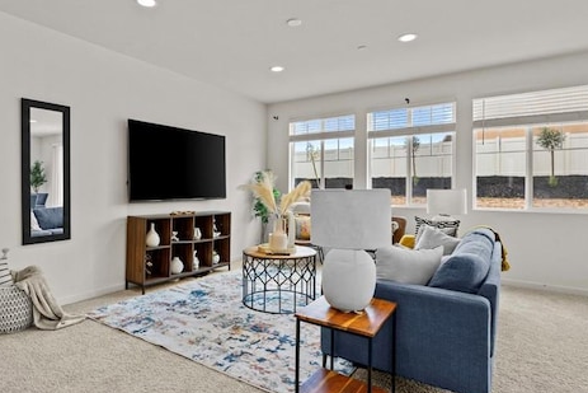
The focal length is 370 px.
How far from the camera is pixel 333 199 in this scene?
176cm

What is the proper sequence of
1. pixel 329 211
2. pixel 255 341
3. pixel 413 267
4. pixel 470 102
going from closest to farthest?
pixel 329 211, pixel 413 267, pixel 255 341, pixel 470 102

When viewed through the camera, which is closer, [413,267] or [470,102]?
[413,267]

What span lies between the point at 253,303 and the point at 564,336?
2.57m

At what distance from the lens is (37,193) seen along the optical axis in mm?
3199

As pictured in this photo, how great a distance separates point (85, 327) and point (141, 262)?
1057 millimetres

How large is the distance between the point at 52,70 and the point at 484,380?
4.09 metres

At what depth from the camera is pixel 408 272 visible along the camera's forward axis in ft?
7.07

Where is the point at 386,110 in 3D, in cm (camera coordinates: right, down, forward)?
(133, -127, 555)

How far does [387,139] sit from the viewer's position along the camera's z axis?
220 inches

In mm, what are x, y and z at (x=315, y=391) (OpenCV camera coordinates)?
(95, 935, 1809)

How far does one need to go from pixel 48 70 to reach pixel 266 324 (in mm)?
3098

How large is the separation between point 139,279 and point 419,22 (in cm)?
377

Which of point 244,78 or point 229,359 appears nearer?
point 229,359

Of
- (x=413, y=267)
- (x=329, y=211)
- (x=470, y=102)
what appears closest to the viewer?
(x=329, y=211)

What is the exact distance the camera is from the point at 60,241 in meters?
3.41

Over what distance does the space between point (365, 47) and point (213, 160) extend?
2.52 m

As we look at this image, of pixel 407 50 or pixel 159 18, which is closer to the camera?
pixel 159 18

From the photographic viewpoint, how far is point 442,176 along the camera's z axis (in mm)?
5225

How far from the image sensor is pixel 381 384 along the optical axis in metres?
2.26

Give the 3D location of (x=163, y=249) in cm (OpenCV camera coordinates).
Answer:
(-154, 62, 419)

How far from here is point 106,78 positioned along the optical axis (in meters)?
3.80

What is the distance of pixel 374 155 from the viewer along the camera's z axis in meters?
5.71
